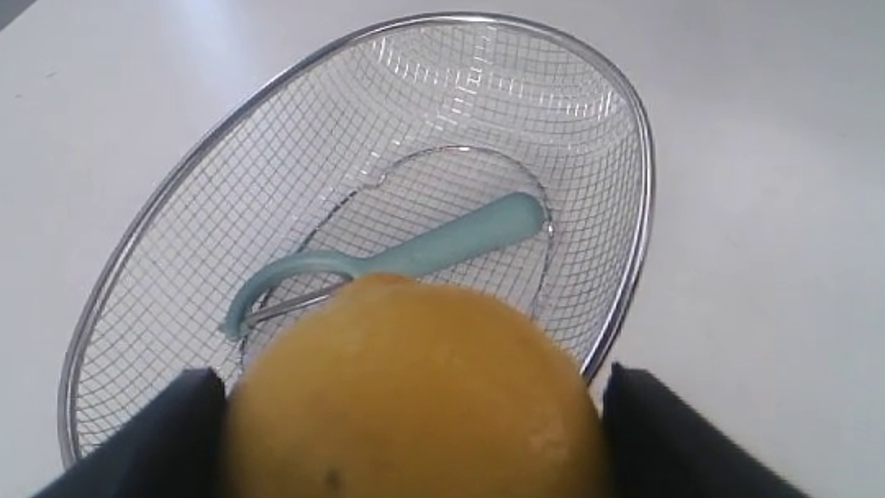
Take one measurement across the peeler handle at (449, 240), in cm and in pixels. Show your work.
Real size ≈ 2.1 cm
Endpoints: (443, 225), (459, 263)
Apparent size = √((459 - 443)² + (263 - 225)²) = 41 px
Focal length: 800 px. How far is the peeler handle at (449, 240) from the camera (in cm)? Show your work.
Distance from the camera = focal length · real size / apparent size = 800 · 2.1 / 41 = 41.0 cm
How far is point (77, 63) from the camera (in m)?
0.575
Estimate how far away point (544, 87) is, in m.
0.427
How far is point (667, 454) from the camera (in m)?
0.091
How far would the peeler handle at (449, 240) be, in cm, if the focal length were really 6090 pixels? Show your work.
Distance from the camera = focal length · real size / apparent size = 6090 · 2.1 / 41 = 311.9 cm
